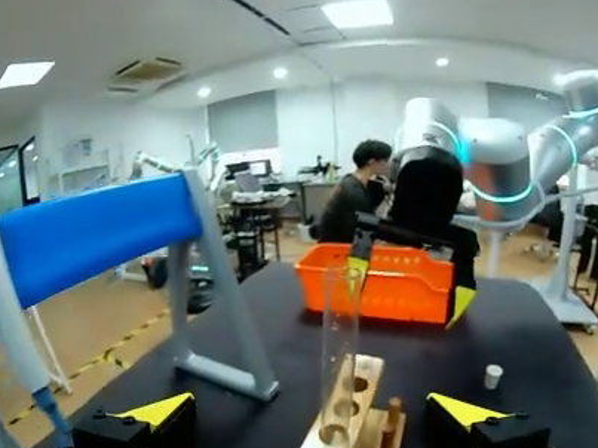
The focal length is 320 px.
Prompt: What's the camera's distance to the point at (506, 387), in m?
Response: 0.298 m

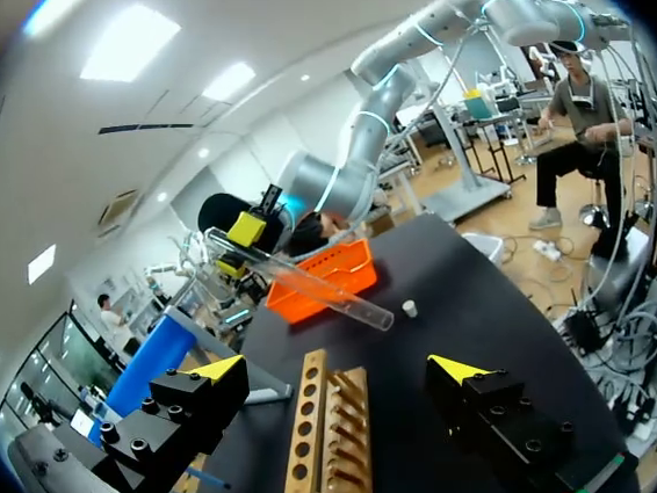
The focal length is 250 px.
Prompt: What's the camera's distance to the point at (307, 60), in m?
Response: 2.957 m

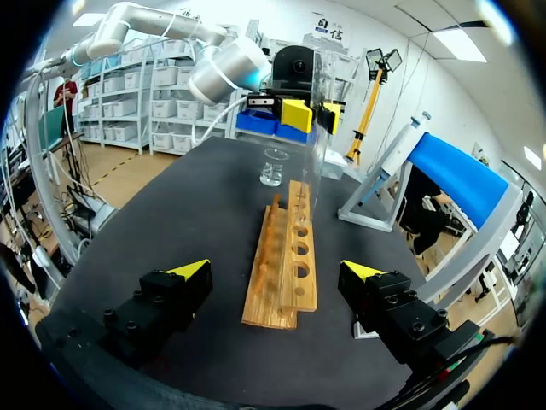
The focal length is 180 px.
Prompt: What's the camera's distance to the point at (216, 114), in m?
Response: 1.789 m

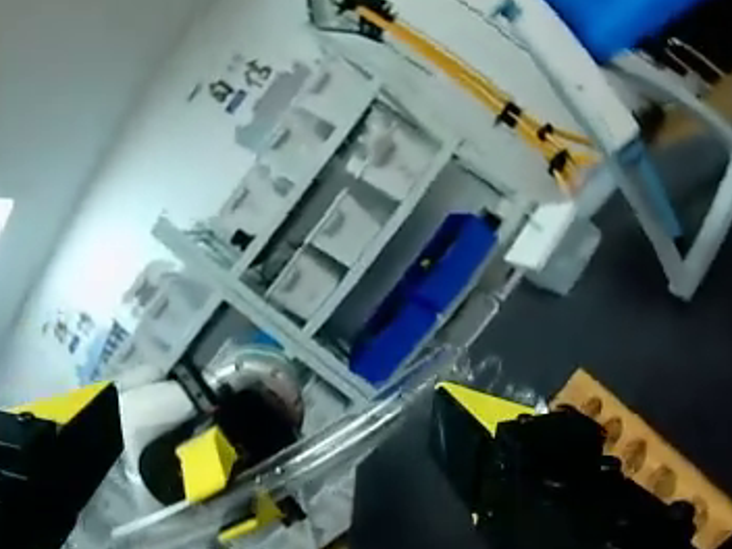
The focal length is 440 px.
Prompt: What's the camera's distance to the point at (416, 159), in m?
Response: 1.843 m

